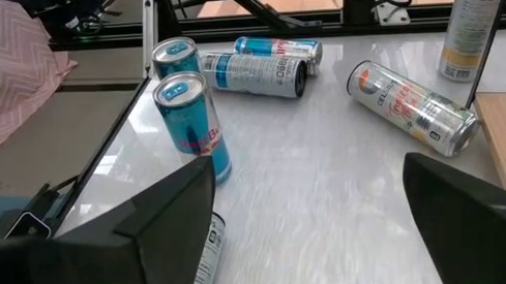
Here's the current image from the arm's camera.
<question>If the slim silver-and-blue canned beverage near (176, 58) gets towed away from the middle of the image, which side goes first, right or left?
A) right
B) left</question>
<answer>B)</answer>
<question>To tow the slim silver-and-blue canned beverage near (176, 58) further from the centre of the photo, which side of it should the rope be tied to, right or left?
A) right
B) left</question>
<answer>B)</answer>
